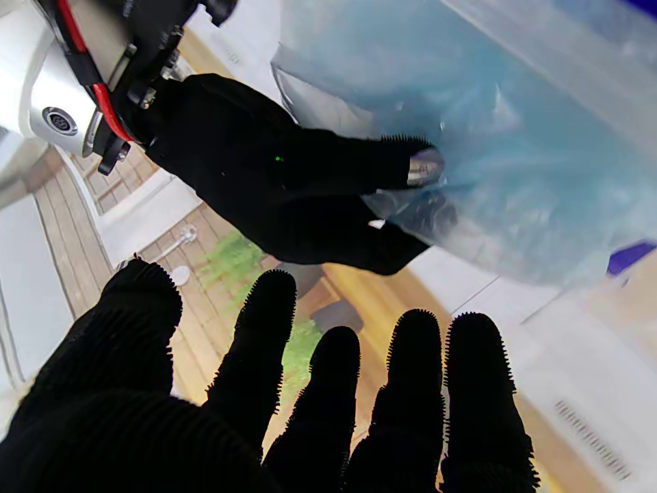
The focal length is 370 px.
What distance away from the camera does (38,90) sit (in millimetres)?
130

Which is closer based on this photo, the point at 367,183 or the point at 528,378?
the point at 367,183

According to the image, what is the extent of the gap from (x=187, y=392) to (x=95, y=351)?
17.30 inches

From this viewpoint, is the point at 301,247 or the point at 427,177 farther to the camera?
the point at 301,247

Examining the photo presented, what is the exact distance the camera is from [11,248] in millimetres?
612

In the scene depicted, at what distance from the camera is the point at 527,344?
40.1cm

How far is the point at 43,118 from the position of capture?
13.8cm

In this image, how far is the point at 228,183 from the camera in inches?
6.25

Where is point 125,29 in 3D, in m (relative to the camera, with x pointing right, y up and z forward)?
(-0.075, 0.080, 0.134)

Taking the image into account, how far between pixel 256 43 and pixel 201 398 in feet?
1.735

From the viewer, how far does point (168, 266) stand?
1.724 feet

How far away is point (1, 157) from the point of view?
2.281ft

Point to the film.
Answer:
(519, 171)

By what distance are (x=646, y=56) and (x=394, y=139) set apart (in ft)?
0.250

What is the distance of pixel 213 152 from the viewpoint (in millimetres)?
156

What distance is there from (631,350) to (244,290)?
416 mm

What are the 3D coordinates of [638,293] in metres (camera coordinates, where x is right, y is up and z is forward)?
(0.243, -0.037, 0.313)

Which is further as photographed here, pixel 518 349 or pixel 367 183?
pixel 518 349
